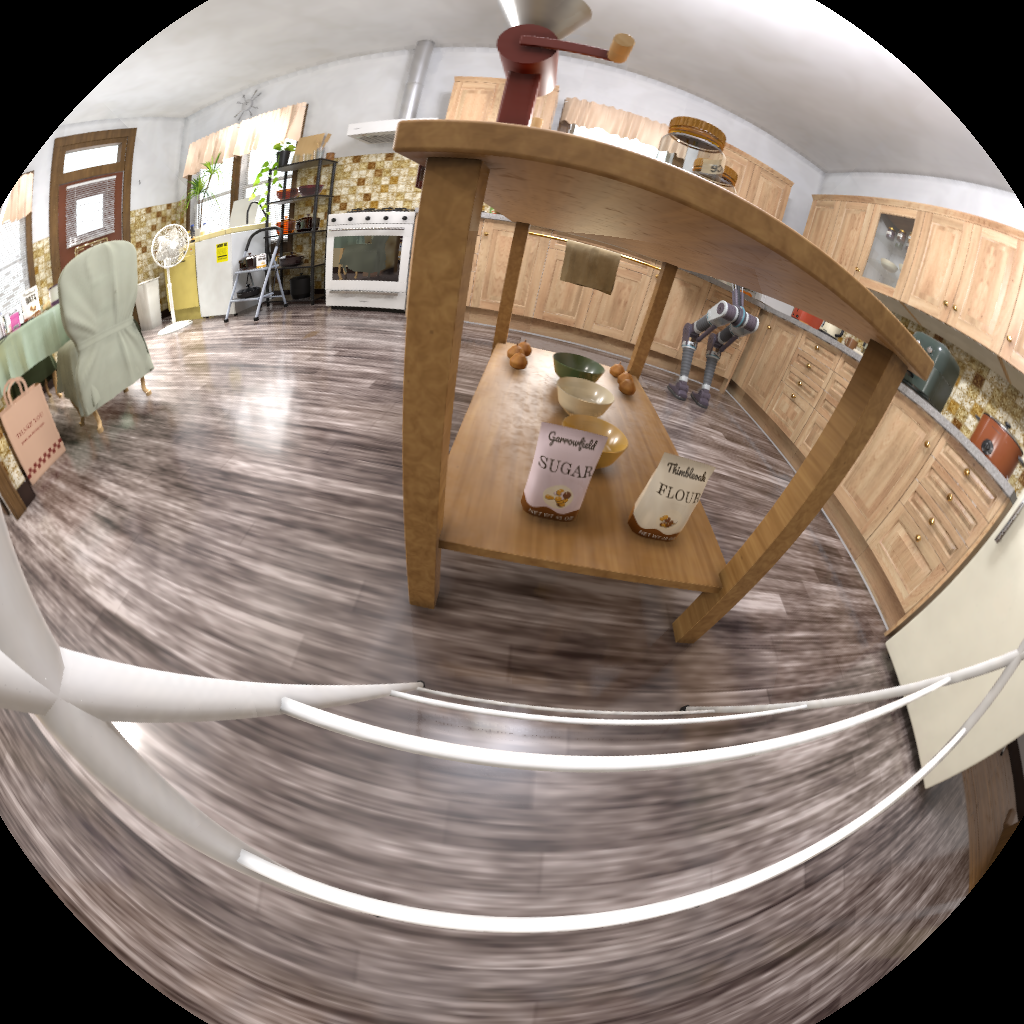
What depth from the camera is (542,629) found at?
80.8 centimetres

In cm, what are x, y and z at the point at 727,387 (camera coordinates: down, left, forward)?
(-115.7, -200.2, 278.3)

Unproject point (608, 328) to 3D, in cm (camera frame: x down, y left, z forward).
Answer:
(-141.7, -74.5, 245.7)

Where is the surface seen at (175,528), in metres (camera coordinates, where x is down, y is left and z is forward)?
(0.050, 1.024, 0.751)

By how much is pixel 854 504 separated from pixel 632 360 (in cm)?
144.4

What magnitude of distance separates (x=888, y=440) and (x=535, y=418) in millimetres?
1823

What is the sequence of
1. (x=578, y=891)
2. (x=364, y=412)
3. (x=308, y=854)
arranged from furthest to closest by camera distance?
(x=364, y=412) > (x=578, y=891) > (x=308, y=854)

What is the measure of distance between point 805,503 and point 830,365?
1959 mm

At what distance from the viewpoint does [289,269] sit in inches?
102.73

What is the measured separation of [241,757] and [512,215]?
162.4 cm

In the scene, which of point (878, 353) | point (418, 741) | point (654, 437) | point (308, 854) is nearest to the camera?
point (418, 741)

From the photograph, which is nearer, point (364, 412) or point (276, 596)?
point (276, 596)

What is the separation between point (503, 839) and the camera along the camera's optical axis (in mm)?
454

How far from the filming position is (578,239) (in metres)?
2.011

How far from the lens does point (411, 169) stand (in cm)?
201.7

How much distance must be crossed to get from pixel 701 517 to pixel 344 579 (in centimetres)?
92.7

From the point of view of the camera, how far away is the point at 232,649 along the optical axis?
0.588 m

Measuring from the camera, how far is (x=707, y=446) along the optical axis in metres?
1.746

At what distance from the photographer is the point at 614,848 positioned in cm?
45.2

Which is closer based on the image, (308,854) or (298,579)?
(308,854)

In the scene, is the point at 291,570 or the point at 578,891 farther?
the point at 291,570

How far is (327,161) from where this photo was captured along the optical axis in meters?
1.752

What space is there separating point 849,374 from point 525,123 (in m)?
2.250
